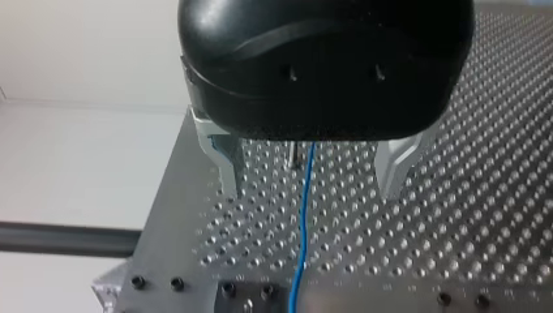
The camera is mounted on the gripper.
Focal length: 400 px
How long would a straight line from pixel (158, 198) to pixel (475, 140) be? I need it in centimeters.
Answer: Approx. 36.8 centimeters.
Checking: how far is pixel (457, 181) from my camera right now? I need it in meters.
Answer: Approx. 0.422 meters.
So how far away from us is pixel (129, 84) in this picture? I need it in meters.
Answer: Approx. 1.539 meters.
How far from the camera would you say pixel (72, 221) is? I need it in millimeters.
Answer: Approx. 1215 millimeters.
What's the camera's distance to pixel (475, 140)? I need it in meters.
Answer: Approx. 0.476 meters.
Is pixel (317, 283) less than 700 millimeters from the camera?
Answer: Yep.
